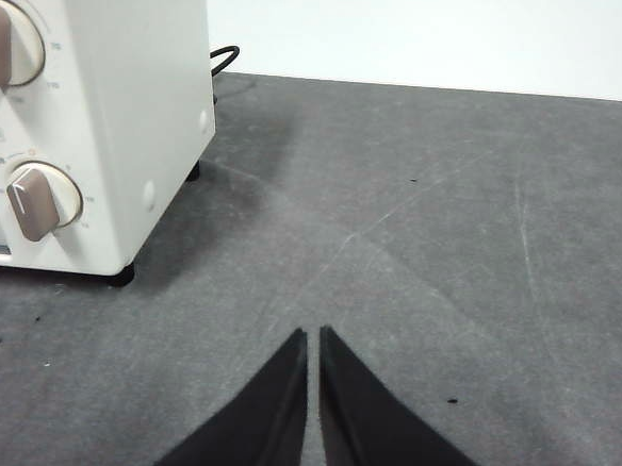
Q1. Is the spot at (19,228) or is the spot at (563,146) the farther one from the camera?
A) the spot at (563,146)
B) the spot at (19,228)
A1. A)

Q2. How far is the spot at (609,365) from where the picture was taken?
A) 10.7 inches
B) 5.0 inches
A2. A)

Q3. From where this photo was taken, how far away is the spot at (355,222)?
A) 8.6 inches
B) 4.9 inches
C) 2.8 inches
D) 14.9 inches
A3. D)

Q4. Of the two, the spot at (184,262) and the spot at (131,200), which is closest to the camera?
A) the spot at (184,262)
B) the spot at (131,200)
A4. B)

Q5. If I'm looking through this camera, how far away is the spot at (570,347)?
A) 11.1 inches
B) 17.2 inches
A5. A)

